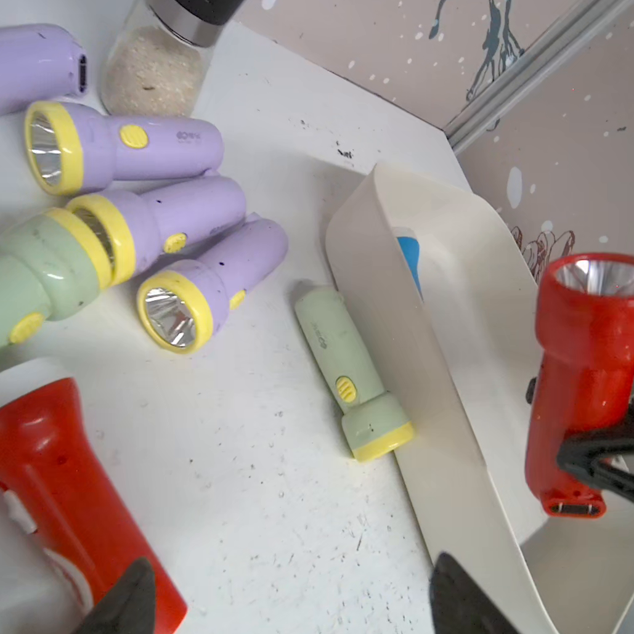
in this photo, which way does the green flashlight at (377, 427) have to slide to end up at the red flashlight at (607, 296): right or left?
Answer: right
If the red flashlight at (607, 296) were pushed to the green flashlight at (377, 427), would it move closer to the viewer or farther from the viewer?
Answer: farther
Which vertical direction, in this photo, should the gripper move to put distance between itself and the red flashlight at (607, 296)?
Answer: down
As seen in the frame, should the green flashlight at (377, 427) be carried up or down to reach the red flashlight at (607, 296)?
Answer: up
